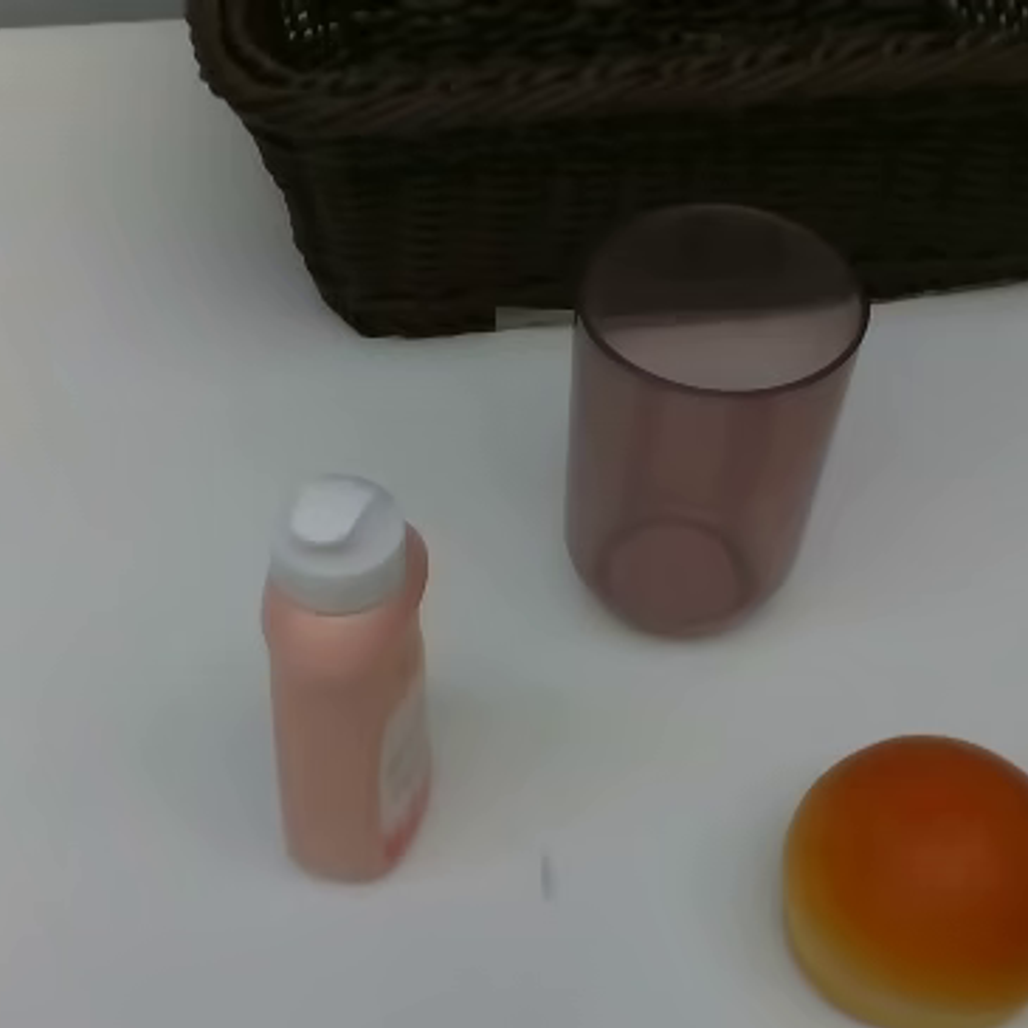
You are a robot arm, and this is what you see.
Input: Estimate the pink bottle's real width, not how big it looks in the image. [cm] Just the number.
Output: 3.4
Input: From where this photo was taken, how far away is the pink bottle in cm? Just the number.
Output: 35.2
